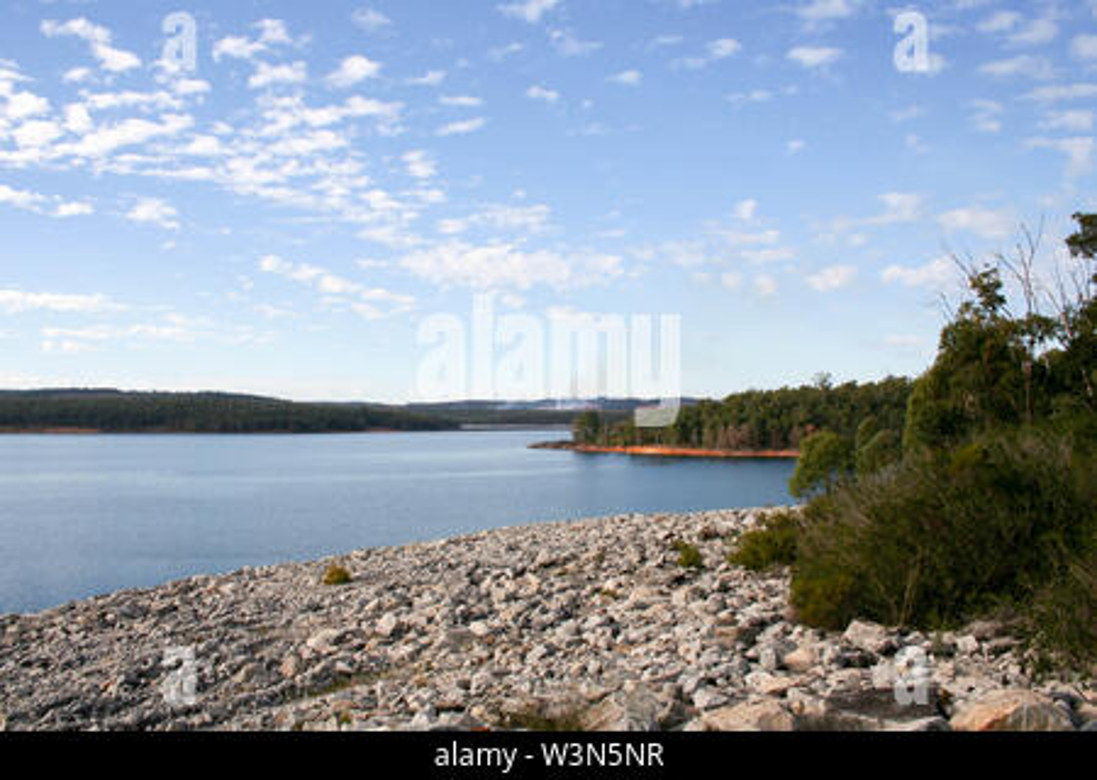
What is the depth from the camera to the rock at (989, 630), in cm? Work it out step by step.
Edge pixels: (968, 630), (1005, 629)
Physical size parallel to the image plane ~ 36.1 cm
Apparent size = sqrt((1005 - 968)**2 + (630 - 629)**2) = 37 px
Focal length ~ 890 px
Depth = focal length * physical size / apparent size = 890 * 36.1 / 37 = 868.4 cm
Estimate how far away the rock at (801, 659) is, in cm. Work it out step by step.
Edge pixels: (781, 659), (817, 659)
Physical size parallel to the image plane ~ 31.6 cm
Apparent size = 817 - 781 = 36 px
Depth = focal length * physical size / apparent size = 890 * 31.6 / 36 = 781.2 cm
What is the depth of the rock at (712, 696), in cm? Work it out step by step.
Edge pixels: (693, 704), (726, 696)
Physical size parallel to the image plane ~ 26.1 cm
Apparent size = sqrt((726 - 693)**2 + (704 - 696)**2) = 34 px
Depth = focal length * physical size / apparent size = 890 * 26.1 / 34 = 683.2 cm
